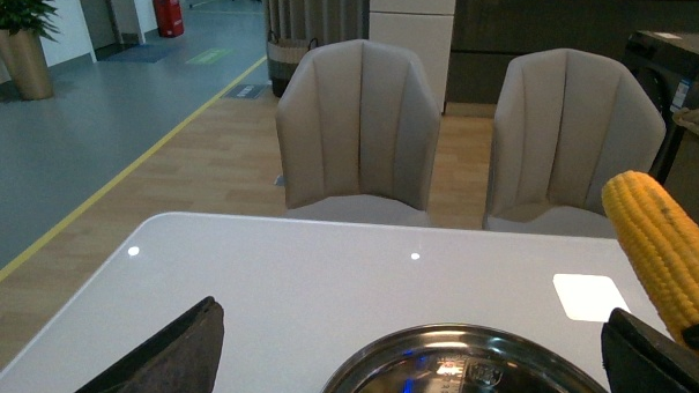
Is the corn still farther away than 7 inches along the line the tool tip is pointing? Answer: nope
right shift needed to reach the corn? Answer: yep
